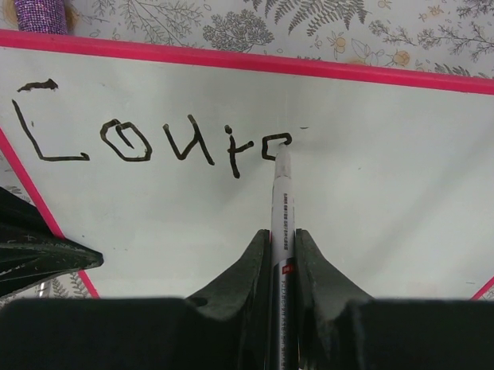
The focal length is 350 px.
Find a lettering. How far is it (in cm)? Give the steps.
Position in the image: (114, 123)
Edge pixels: (108, 123), (146, 161)
Span in the image = √((146 − 108)² + (161 − 123)²) = 54 px
Physical span ≈ 2.8 cm
Distance = focal length × physical span / span in the image = 350 × 2.8 / 54 = 18.1 cm
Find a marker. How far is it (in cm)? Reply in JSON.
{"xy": [282, 356], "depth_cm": 9.2}
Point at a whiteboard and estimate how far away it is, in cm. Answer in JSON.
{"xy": [444, 163], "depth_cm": 19.5}
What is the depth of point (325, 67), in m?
0.155
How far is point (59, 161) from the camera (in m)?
0.192
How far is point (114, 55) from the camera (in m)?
0.149
